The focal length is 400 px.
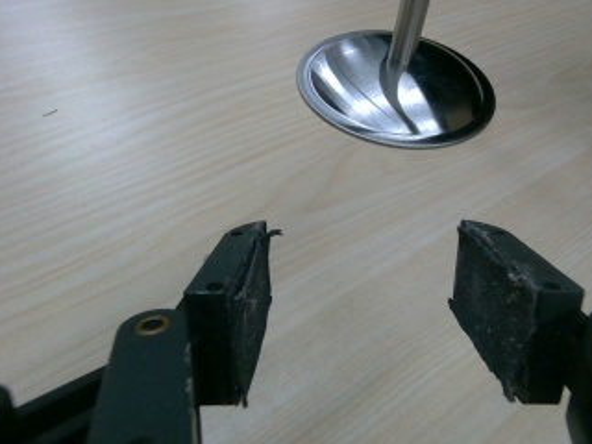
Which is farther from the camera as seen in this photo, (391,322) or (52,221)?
(52,221)

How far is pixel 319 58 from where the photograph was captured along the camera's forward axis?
30.0 cm

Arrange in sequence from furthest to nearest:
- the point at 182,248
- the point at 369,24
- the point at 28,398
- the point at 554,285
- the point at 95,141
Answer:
the point at 369,24
the point at 95,141
the point at 182,248
the point at 28,398
the point at 554,285

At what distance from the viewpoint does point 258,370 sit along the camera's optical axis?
6.36 inches

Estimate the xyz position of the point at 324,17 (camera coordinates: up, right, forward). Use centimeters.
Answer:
(18.1, 2.6, 35.2)

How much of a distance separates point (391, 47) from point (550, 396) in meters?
0.260

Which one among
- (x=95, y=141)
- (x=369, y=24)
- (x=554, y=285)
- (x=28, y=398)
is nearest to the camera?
(x=554, y=285)

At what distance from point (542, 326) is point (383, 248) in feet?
0.440

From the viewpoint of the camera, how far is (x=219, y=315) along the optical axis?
0.072 metres

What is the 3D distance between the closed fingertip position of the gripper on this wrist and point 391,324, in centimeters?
7.9

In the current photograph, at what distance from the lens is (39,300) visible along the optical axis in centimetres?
17.8

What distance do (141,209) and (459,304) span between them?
16.5 cm

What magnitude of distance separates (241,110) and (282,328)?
0.155m

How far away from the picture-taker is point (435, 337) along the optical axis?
0.567ft

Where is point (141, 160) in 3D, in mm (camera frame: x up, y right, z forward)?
(35, -87, 234)

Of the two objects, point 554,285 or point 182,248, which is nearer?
point 554,285

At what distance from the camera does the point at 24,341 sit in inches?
6.54

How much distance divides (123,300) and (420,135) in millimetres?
195

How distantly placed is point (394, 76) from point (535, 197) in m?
0.130

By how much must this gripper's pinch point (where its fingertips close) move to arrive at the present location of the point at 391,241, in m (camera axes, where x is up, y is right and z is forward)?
(-0.004, 0.030, 0.094)

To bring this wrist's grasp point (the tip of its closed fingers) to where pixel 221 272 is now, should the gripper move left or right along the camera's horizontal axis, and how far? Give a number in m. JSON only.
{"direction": "left", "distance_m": 0.034}

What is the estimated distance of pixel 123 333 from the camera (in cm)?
7.0

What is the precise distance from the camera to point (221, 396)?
7.6 centimetres

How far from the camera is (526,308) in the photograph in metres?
0.070

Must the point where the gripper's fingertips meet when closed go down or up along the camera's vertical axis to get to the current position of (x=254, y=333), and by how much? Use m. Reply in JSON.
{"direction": "down", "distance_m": 0.018}

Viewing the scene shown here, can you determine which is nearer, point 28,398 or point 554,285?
point 554,285

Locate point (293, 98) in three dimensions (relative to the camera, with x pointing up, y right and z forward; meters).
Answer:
(0.085, -0.001, 0.278)
